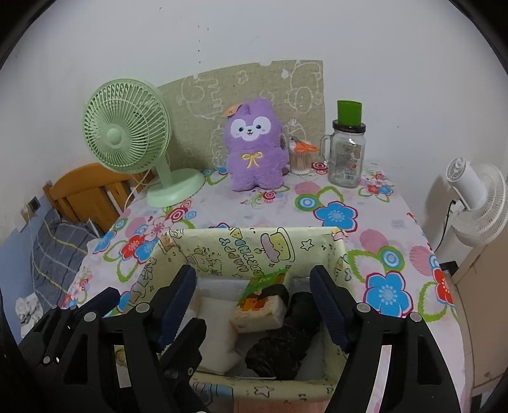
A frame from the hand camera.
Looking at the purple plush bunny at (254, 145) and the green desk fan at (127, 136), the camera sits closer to the green desk fan.
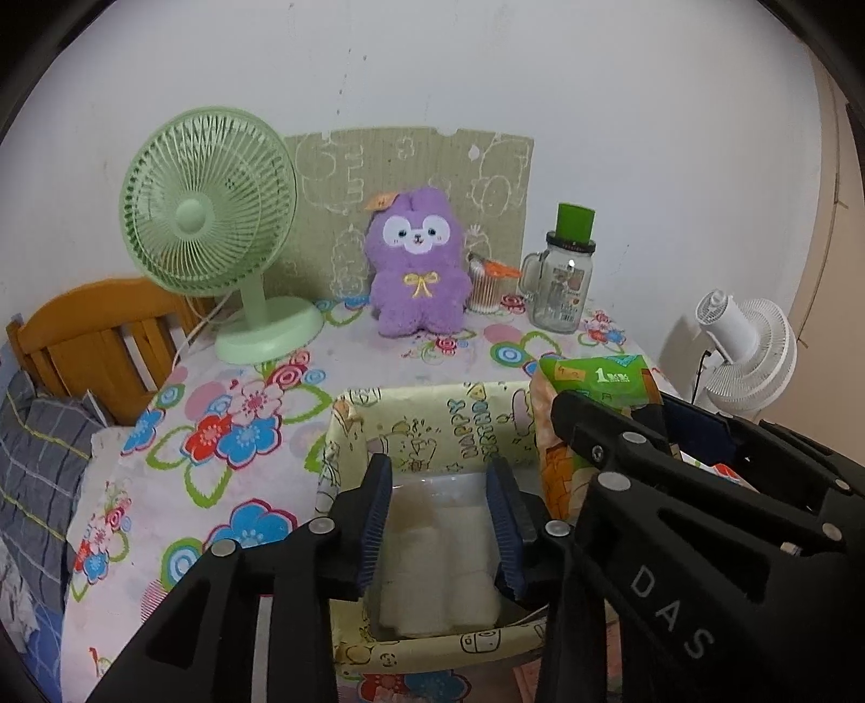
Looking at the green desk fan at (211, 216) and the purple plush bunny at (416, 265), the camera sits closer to the green desk fan.
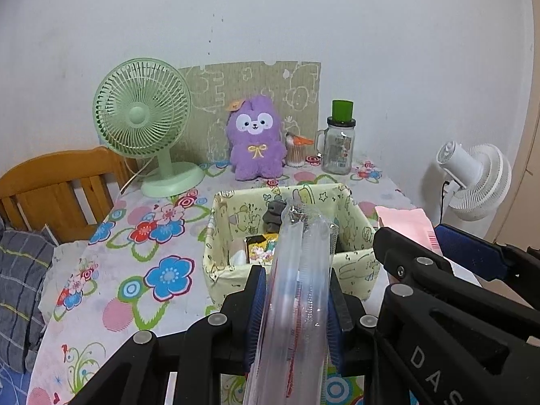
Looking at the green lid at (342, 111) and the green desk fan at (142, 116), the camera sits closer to the green desk fan.
